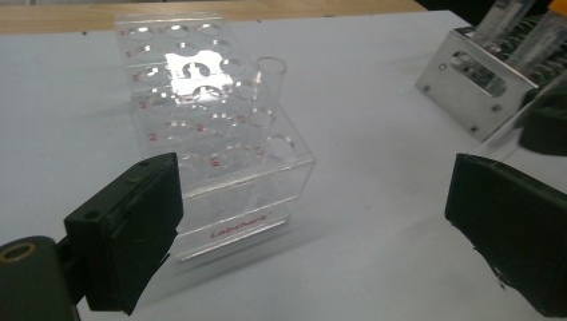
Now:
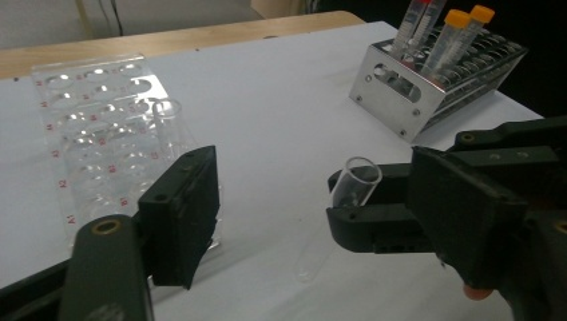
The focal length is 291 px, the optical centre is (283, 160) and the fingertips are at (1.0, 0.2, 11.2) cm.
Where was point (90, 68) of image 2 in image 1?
[170, 23]
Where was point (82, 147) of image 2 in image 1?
[167, 102]
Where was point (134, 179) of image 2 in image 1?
[221, 141]
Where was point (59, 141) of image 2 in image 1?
[146, 93]
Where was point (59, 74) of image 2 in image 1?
[141, 25]
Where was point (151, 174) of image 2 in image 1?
[238, 137]
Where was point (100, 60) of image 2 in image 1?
[181, 16]
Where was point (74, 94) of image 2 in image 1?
[155, 47]
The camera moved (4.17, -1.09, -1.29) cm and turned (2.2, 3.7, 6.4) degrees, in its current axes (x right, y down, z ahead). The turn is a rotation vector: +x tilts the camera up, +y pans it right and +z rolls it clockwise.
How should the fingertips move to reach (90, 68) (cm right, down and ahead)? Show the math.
In image 1: (170, 23)
Lens distortion: small
Corrected for the turn = (170, 23) rotated by (-2.2, -3.7, -6.4) degrees = (136, 47)
Shift in x = 136 - 90 = 46 px
Pixels from centre = 136 - 283 = -147 px
Depth = (focal length * move right - pixels from centre * move ahead) / shift = (291 * 4.17 - (-147) * (-1.29)) / 46 = (1213.47 - 189.63) / 46 = 1023.84 / 46 = 22.3 cm
Right of the camera: about -15.0 cm
Down from the camera: about -7.1 cm
Offset = (right, down, depth) - fingertips = (-15.0, -7.1, 22.3) - (1.0, 0.2, 11.2) = (-16.0, -7.3, 11.1) cm
Between the fingers? no
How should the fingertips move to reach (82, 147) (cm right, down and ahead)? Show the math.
In image 1: (167, 102)
Lens distortion: small
Corrected for the turn = (167, 102) rotated by (-2.2, -3.7, -6.4) degrees = (140, 127)
Shift in x = 140 - 82 = 58 px
Pixels from centre = 140 - 283 = -143 px
Depth = (focal length * move right - pixels from centre * move ahead) / shift = (291 * 4.17 - (-143) * (-1.29)) / 58 = (1213.47 - 184.47) / 58 = 1029 / 58 = 17.7 cm
Right of the camera = (x - centre x) * depth / focal length = (82 - 283) * 17.7 / 291 = -12.2 cm
Down from the camera = (y - centre y) * depth / focal length = (147 - 160) * 17.7 / 291 = -0.8 cm
Offset = (right, down, depth) - fingertips = (-12.2, -0.8, 17.7) - (1.0, 0.2, 11.2) = (-13.2, -1.0, 6.5) cm
Between the fingers? no
